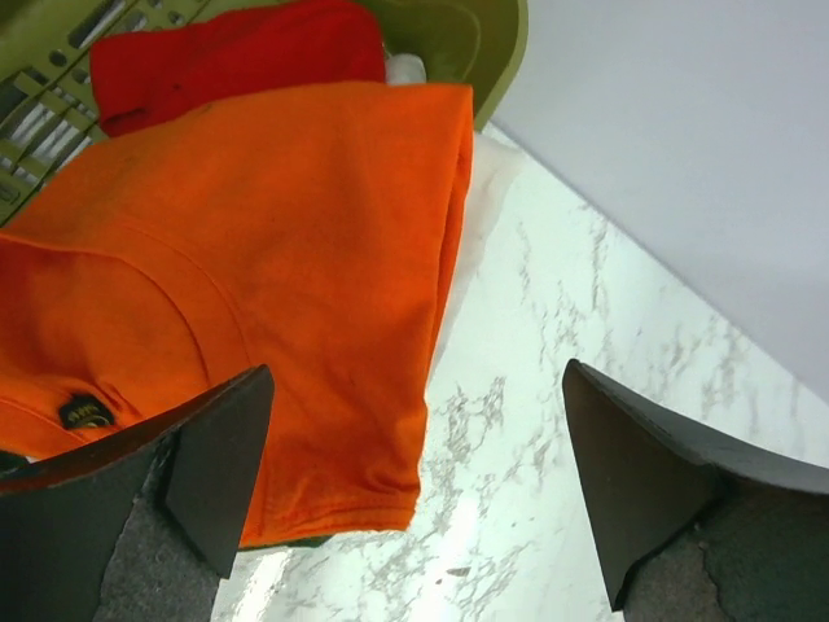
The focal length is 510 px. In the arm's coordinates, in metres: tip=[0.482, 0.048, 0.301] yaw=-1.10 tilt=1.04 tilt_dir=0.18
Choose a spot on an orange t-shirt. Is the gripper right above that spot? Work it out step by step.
Orange t-shirt: at (259, 233)
Where the gripper would land: (336, 371)
Offset right in the picture ≈ -0.032 m
Offset up in the picture ≈ 0.060 m
Picture right, in the arm's axes = (cos(yaw), sin(yaw)) = (cos(-1.10), sin(-1.10)) = (0.454, -0.891)
Picture up, in the arm's axes = (-sin(yaw), cos(yaw)) = (0.891, 0.454)
Move = offset right × picture right + offset up × picture up = -0.032 × (0.454, -0.891) + 0.060 × (0.891, 0.454) = (0.039, 0.056) m
New position = tip + move = (0.482, 0.048) + (0.039, 0.056) = (0.521, 0.104) m
Distance to move = √(0.039² + 0.056²) = 0.068 m
Lined up (within 0.02 m)? 0.068 ≥ 0.02, so no
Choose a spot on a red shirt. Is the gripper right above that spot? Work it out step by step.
Red shirt: at (233, 58)
Where the gripper would land: (336, 371)
Offset right in the picture ≈ -0.037 m
Offset up in the picture ≈ 0.204 m
Picture right, in the arm's axes = (cos(yaw), sin(yaw)) = (cos(-1.10), sin(-1.10)) = (0.454, -0.891)
Picture up, in the arm's axes = (-sin(yaw), cos(yaw)) = (0.891, 0.454)
Move = offset right × picture right + offset up × picture up = -0.037 × (0.454, -0.891) + 0.204 × (0.891, 0.454) = (0.165, 0.126) m
New position = tip + move = (0.482, 0.048) + (0.165, 0.126) = (0.647, 0.174) m
Distance to move = √(0.165² + 0.126²) = 0.208 m
Lined up (within 0.02 m)? 0.208 ≥ 0.02, so no
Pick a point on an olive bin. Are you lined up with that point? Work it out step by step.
Olive bin: at (482, 39)
Where the gripper would land: (336, 371)
Offset right in the picture ≈ 0.112 m
Offset up in the picture ≈ 0.218 m
Picture right, in the arm's axes = (cos(yaw), sin(yaw)) = (cos(-1.10), sin(-1.10)) = (0.454, -0.891)
Picture up, in the arm's axes = (-sin(yaw), cos(yaw)) = (0.891, 0.454)
Move = offset right × picture right + offset up × picture up = 0.112 × (0.454, -0.891) + 0.218 × (0.891, 0.454) = (0.245, -0.001) m
New position = tip + move = (0.482, 0.048) + (0.245, -0.001) = (0.727, 0.047) m
Distance to move = √(0.245² + (-0.001)²) = 0.245 m
Lined up (within 0.02 m)? 0.245 ≥ 0.02, so no
